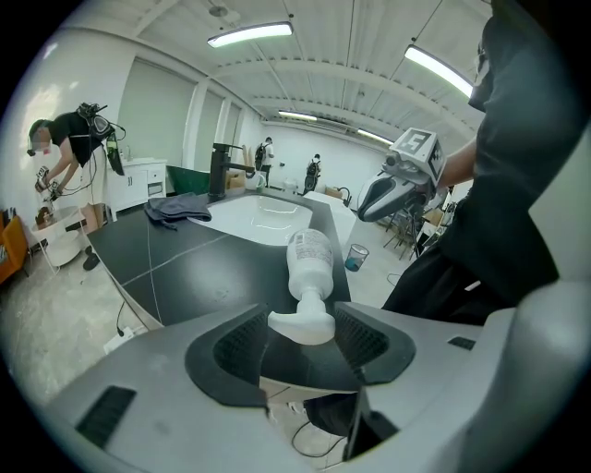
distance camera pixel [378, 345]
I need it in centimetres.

Close to 4.7 cm.

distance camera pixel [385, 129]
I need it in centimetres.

Close to 280.8 cm.

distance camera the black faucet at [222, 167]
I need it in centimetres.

Close to 40.1 cm.

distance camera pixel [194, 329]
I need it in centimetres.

Close to 4.4 cm.

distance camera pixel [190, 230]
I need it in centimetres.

Close to 22.7 cm.

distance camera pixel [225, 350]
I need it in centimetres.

Close to 4.6 cm.

